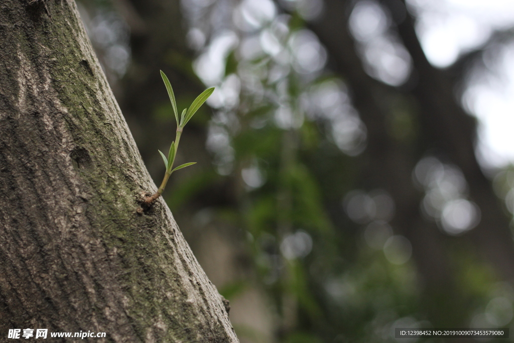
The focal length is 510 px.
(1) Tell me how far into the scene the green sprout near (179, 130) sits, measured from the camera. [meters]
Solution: 0.290 meters
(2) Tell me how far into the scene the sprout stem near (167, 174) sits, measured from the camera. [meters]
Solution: 0.280 meters
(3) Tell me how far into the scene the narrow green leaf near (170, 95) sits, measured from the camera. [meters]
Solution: 0.318 meters
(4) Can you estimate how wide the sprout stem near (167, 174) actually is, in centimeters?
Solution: 0.3 centimeters
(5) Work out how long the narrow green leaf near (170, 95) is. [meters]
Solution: 0.035 meters
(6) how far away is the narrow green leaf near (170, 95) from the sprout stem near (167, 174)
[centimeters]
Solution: 6.3 centimeters
